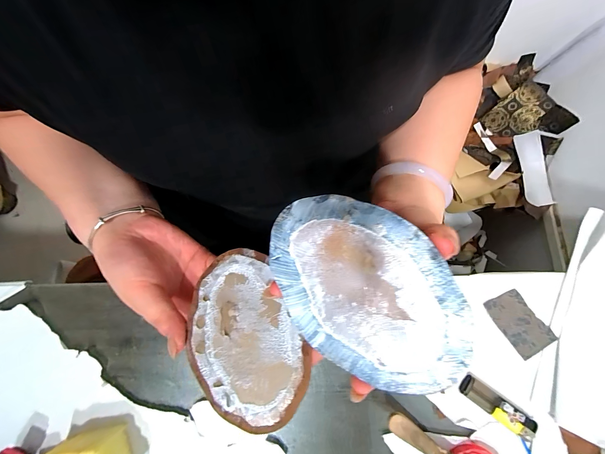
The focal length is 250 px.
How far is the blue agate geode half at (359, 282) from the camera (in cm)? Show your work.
Edges: (272, 229), (472, 357)
Actual span ~ 14.5 cm
Span in pixels = sqrt((472 - 272)**2 + (357 - 229)**2) = 237 px
Depth = focal length * actual span / span in pixels = 250 * 14.5 / 237 = 15.3 cm
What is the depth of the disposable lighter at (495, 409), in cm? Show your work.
Edges: (462, 380), (535, 434)
Actual span ~ 10.0 cm
Span in pixels = sqrt((535 - 462)**2 + (434 - 380)**2) = 91 px
Depth = focal length * actual span / span in pixels = 250 * 10.0 / 91 = 27.5 cm
